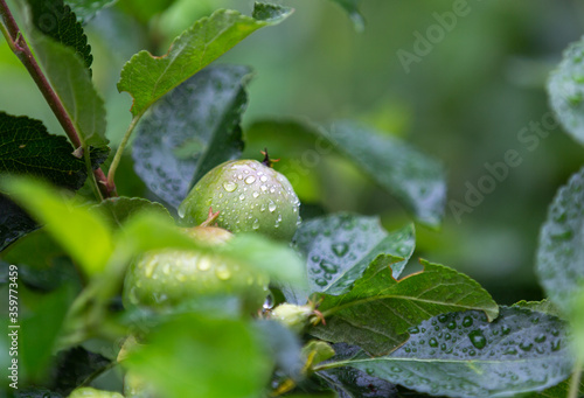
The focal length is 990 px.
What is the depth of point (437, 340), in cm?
26.6
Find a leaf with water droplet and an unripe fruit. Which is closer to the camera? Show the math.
Leaf with water droplet: at (400, 307), depth: about 26.8 cm
Unripe fruit: at (192, 276), depth: about 24.1 cm
Depths: 24.1 < 26.8
Closer to the camera: unripe fruit
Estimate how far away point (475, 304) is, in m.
0.27
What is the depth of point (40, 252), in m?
0.31
